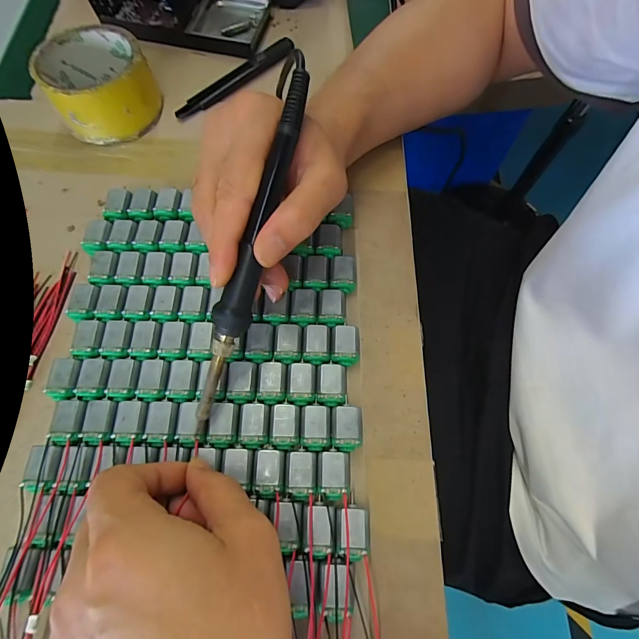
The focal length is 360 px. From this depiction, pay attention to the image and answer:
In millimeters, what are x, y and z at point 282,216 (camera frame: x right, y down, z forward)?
(-19, -54, 187)

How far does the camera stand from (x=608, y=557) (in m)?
0.241

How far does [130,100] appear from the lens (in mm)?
295

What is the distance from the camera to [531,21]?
0.907 feet

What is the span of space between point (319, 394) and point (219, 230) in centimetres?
11.6

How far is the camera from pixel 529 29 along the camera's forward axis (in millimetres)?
283

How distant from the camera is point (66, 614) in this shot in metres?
0.129

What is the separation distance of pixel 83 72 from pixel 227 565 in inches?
16.32

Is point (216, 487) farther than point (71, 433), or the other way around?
point (71, 433)

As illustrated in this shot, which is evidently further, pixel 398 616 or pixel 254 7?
pixel 254 7

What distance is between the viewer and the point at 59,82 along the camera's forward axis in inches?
12.41

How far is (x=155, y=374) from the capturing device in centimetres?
23.5

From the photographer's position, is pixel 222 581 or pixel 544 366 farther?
pixel 544 366

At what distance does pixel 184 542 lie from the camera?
13.5 centimetres

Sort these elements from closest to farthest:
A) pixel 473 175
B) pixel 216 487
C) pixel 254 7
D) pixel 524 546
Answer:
pixel 216 487 → pixel 524 546 → pixel 254 7 → pixel 473 175

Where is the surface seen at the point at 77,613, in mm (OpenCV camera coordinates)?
(-85, 103, 126)

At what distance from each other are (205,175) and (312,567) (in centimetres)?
22.3

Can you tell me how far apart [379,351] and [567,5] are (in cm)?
26.7

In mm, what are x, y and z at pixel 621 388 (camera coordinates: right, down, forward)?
(208, 47, 248)

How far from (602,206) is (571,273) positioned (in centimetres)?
4.9

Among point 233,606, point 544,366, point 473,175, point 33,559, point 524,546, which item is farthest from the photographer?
point 473,175

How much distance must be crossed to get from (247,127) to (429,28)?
0.590 ft

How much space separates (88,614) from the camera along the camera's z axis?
0.409 feet
